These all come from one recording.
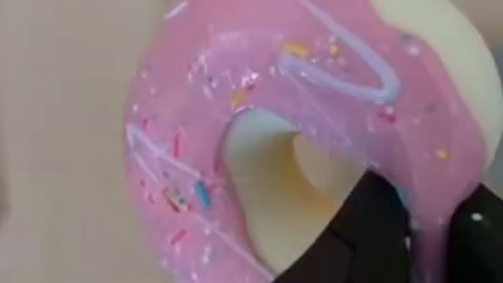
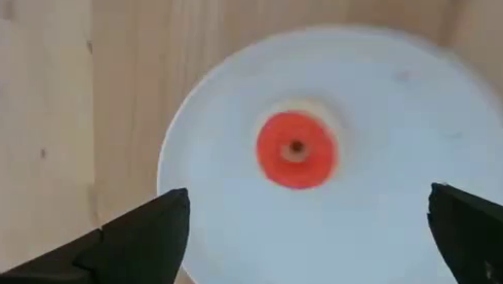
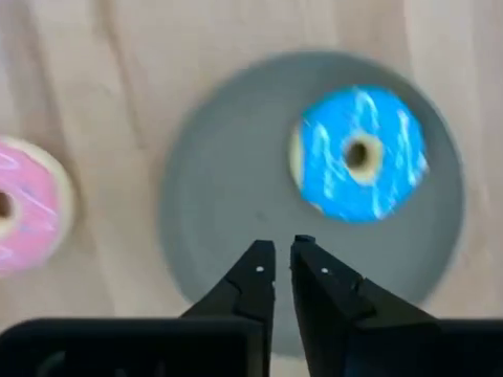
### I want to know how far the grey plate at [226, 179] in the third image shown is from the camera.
9.1 inches.

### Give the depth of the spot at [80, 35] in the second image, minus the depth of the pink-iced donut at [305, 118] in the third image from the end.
3.8 inches.

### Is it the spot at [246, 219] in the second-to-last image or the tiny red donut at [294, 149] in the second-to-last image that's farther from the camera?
The spot at [246, 219] in the second-to-last image.

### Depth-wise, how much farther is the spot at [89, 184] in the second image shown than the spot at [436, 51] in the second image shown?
2.5 inches.

